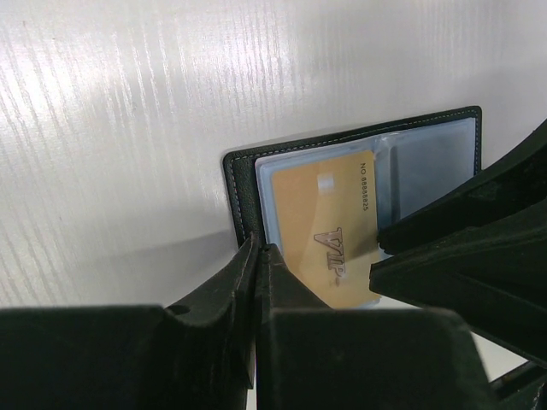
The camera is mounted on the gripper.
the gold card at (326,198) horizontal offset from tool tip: right by 3.1 centimetres
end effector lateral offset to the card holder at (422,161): right by 8.6 centimetres
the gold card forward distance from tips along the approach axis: 2.6 centimetres
